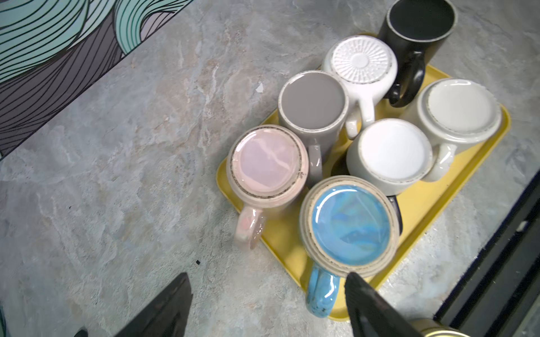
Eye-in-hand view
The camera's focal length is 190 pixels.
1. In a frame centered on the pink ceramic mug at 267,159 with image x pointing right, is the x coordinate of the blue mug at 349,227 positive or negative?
positive
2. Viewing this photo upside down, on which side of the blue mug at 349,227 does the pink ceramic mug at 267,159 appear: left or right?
right
